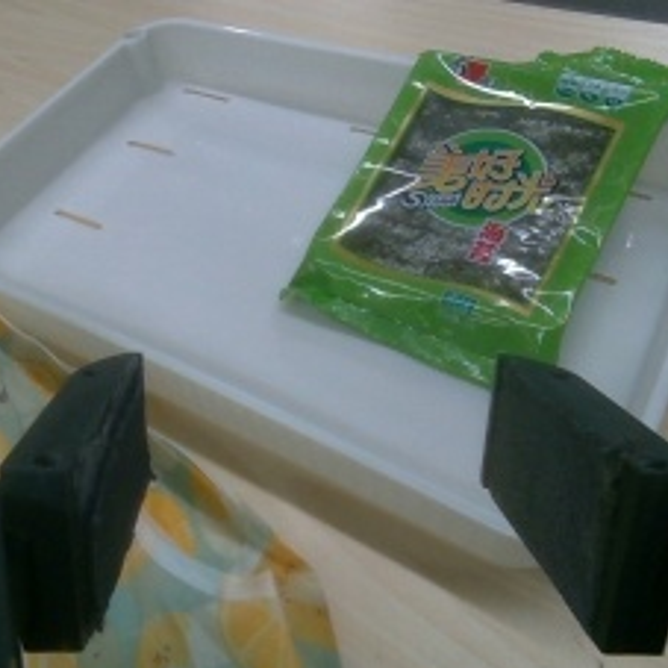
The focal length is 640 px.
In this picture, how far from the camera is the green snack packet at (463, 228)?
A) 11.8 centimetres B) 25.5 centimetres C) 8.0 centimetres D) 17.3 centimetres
B
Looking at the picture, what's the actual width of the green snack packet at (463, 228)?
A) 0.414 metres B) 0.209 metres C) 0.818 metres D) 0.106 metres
D
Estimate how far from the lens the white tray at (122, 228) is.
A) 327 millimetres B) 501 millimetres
A
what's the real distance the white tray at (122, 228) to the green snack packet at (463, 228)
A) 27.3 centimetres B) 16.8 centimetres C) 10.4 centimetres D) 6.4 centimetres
B
